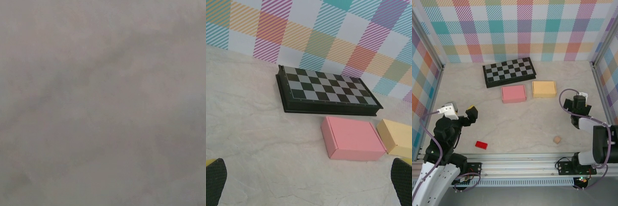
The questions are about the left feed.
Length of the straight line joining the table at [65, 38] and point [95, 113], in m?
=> It's about 0.042 m.
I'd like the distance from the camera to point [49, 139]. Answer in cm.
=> It's 16.7 cm away.
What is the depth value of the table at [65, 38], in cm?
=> I'd say 18.9 cm.
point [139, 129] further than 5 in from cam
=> Yes.
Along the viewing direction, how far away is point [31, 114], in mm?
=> It's 172 mm away.
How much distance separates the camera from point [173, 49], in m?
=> Roughly 0.190 m.
